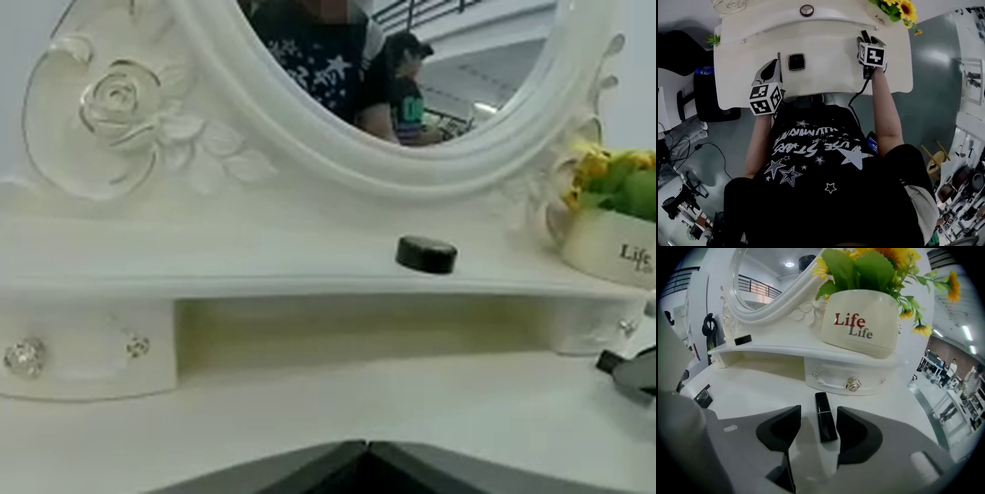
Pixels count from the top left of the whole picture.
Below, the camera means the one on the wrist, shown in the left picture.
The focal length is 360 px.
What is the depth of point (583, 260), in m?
0.39
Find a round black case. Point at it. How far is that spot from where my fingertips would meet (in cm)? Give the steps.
Where the fingertips would meet: at (384, 430), depth ≈ 11.0 cm
Round black case: at (422, 255), depth ≈ 27.8 cm
Forward = object depth - fingertip depth = 27.8 - 11.0 = 16.8 cm
Right of the fingertips ≈ 4.1 cm
Down from the fingertips ≈ -6.0 cm
Distance = sqrt(forward^2 + right^2 + down^2) = sqrt(16.8^2 + 4.1^2 + (-6.0)^2) = 18.3 cm
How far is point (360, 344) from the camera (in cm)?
33.8
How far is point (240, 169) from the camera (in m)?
0.30
